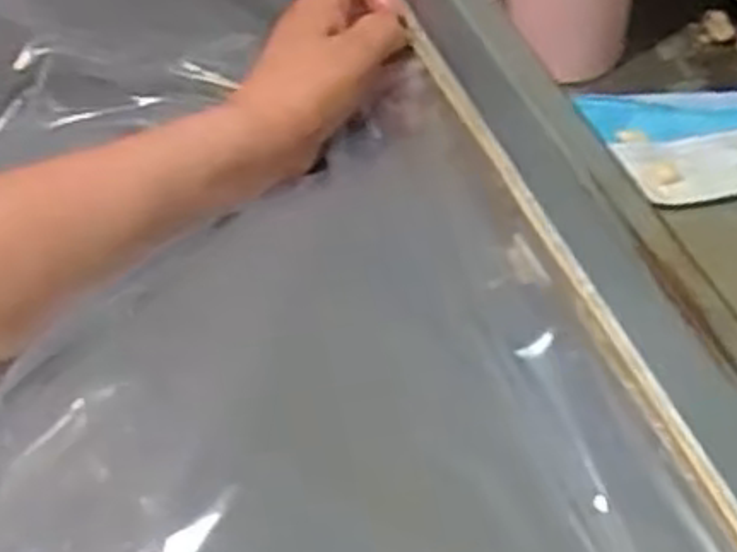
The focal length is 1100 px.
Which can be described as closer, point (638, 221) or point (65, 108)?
point (638, 221)

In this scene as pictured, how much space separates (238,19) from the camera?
1.977 feet

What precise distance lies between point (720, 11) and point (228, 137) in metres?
0.33

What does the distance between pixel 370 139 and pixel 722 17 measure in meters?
0.24

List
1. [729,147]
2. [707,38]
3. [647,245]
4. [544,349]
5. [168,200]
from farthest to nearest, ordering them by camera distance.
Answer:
[707,38]
[729,147]
[168,200]
[544,349]
[647,245]

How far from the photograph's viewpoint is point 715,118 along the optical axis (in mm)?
603

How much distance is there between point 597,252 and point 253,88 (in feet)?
0.64

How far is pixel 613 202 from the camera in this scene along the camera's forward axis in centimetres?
42.9

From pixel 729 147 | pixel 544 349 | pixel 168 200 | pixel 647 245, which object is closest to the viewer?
pixel 647 245

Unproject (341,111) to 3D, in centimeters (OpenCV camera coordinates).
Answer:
(-1.4, -8.1, 54.7)

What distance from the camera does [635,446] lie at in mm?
427

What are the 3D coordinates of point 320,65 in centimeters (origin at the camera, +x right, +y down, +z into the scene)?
(-2.4, -10.3, 54.5)

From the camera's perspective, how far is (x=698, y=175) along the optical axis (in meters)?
0.57

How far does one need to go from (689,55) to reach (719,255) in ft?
0.54

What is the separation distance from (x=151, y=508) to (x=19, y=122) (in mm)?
297

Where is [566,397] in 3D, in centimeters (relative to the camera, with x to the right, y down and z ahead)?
(7.9, 4.9, 43.7)

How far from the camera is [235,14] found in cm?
60.4

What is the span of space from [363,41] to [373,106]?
38 mm

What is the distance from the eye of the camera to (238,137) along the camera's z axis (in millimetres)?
527

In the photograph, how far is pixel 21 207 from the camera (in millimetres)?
472

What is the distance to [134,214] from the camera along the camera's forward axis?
0.50 m

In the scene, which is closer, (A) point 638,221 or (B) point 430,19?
(A) point 638,221

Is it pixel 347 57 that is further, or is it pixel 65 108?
pixel 65 108
